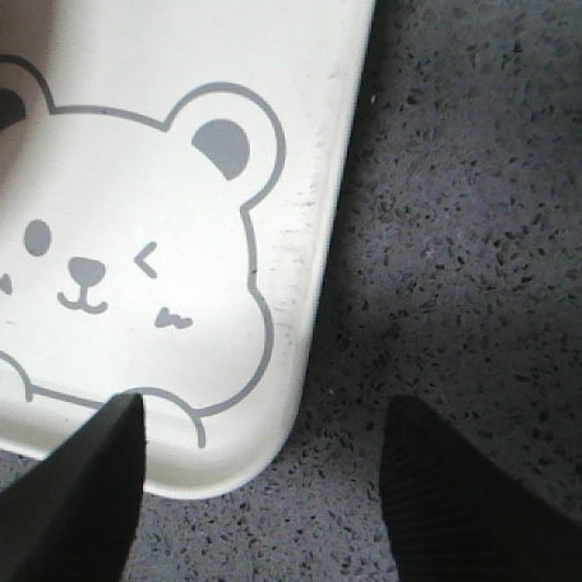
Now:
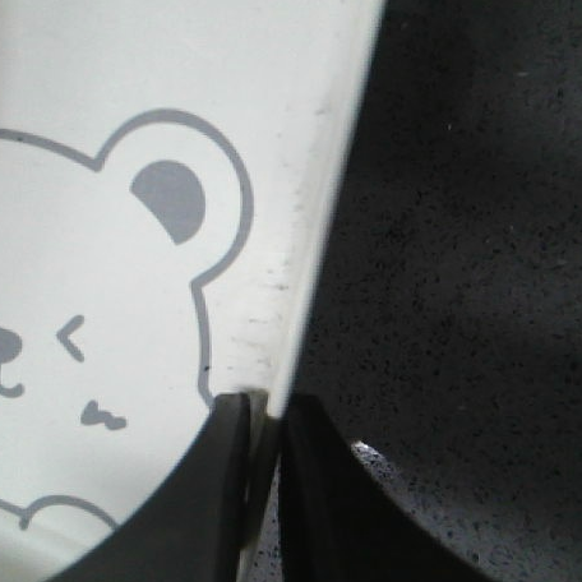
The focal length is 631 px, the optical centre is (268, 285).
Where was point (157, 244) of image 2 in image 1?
moved
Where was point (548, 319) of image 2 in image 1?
[508, 360]
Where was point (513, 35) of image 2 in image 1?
out of view
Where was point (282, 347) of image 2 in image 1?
moved
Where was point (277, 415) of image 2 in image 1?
on the gripper
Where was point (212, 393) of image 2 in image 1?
moved
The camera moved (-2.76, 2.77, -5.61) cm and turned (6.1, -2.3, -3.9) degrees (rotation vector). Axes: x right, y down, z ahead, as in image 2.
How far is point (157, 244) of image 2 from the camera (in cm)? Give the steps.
Match in image 1: it moved, so can't triangulate
Depth by eye ≈ 12.2 cm
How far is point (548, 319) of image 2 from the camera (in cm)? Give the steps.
Match in image 1: (508, 360)
Lens distortion: small
With the camera's turn undone = (508, 360) rotated by (-6.1, 2.3, 3.9) degrees = (534, 449)
Disparity in y = 449 - 319 = 130 px
Pixels from centre = 449 - 285 = 164 px
Depth = (focal length × move down - pixels from centre × move ahead) / disparity = (631 × 2.77 - 164 × (-5.61)) / 130 = (1747.87 - (-920.04)) / 130 = 2667.91 / 130 = 20.5 cm
